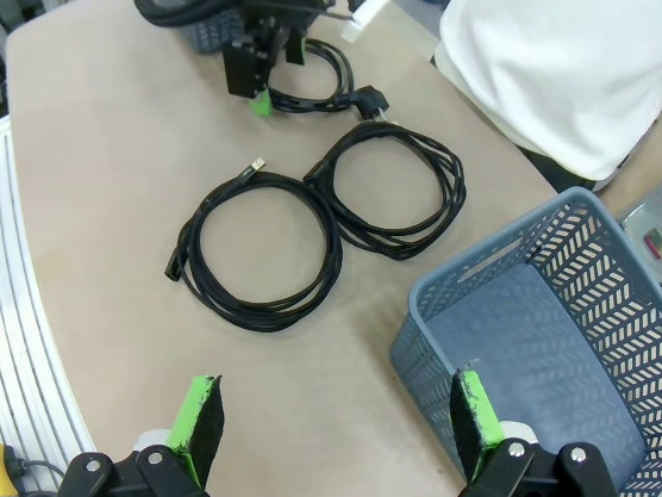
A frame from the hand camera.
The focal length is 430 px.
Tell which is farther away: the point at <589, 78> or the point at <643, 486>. the point at <589, 78>
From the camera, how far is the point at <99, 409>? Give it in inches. 13.6 inches
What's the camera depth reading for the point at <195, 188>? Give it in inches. 18.3 inches
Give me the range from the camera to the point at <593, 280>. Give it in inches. 14.8 inches
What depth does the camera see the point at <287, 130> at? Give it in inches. 20.2 inches
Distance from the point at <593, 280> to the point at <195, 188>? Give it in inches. 17.1 inches
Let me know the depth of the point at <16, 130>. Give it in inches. 19.4 inches
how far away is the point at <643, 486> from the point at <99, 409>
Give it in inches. 21.4 inches
